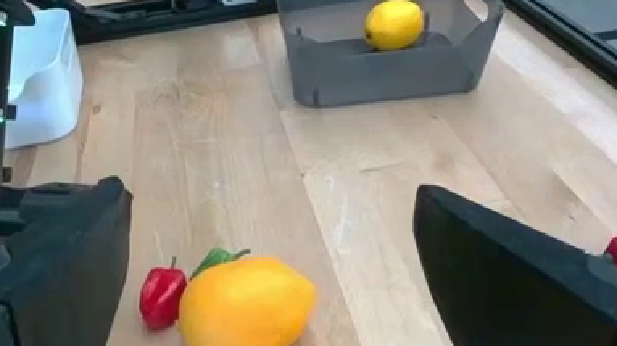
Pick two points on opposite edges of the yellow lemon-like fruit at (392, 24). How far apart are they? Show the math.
Real size ≈ 5.8 cm
Opposite edges: (366, 24), (424, 24)
Size in the image = 424 − 366 = 58 px
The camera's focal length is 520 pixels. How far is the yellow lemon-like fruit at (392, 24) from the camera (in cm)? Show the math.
Distance = focal length × real size / size in the image = 520 × 5.8 / 58 = 52.0 cm
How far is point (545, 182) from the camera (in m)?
0.393
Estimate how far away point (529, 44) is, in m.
0.548
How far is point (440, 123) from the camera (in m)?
0.462
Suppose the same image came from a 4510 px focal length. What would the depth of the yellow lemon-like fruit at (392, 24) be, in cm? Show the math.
Distance = focal length × real size / size in the image = 4510 × 5.8 / 58 = 451.0 cm
